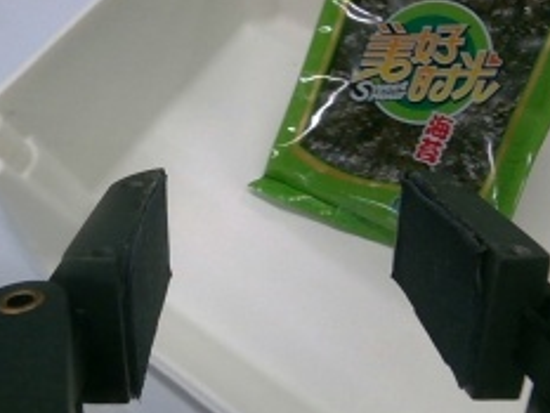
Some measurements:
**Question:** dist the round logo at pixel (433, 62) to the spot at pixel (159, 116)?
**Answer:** 14.6 cm.

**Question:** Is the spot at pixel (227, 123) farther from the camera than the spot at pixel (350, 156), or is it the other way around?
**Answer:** The spot at pixel (227, 123).

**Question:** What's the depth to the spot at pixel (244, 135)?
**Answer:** 27.2 cm.

